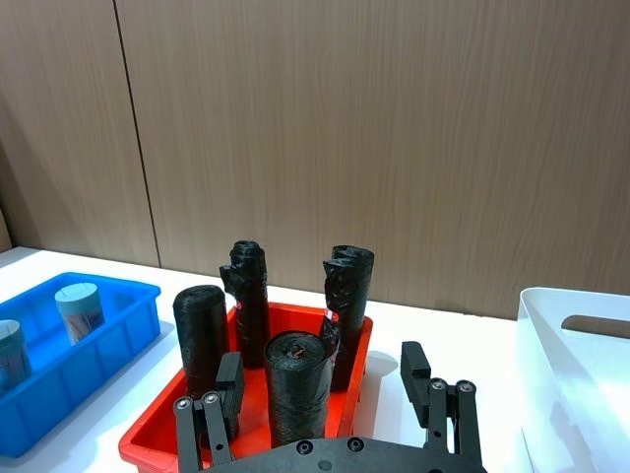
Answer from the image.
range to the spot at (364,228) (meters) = 0.605
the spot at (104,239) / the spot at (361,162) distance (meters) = 0.551
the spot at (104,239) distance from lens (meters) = 0.784
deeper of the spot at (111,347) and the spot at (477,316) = spot at (477,316)
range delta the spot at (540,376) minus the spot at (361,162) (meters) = -0.235
